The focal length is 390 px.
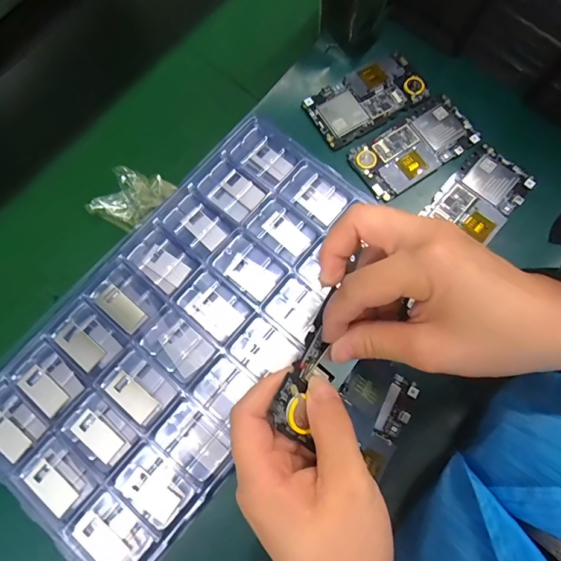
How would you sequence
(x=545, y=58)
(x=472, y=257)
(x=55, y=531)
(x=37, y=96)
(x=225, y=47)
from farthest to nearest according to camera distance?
1. (x=37, y=96)
2. (x=225, y=47)
3. (x=545, y=58)
4. (x=55, y=531)
5. (x=472, y=257)

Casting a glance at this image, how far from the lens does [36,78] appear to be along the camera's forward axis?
1.973 feet

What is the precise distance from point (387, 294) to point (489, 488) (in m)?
0.15

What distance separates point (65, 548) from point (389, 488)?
261 mm

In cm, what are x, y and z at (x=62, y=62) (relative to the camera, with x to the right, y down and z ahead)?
(-34.1, -34.1, 60.6)

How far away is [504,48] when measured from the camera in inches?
15.13

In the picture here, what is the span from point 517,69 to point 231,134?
0.30 m

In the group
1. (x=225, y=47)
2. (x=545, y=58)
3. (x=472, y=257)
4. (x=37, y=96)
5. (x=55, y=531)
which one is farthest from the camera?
(x=37, y=96)

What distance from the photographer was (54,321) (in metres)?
0.35

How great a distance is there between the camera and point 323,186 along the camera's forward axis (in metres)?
0.38

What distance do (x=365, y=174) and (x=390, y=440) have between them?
253 mm

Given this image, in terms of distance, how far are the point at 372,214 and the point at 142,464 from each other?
0.28m

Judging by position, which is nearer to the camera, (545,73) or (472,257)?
(472,257)

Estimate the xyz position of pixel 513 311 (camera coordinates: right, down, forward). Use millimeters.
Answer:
(102, 14, 170)

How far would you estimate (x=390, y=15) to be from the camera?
17.15 inches

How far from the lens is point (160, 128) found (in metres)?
0.63

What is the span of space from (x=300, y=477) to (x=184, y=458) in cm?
16.8

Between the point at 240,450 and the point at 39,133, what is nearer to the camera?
the point at 240,450

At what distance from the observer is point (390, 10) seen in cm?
42.8

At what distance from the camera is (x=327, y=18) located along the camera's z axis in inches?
15.36

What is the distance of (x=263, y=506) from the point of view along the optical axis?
0.590 feet

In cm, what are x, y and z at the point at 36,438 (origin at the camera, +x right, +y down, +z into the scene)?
(-21.1, 13.7, 33.6)

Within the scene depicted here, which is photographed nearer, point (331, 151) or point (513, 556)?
point (513, 556)
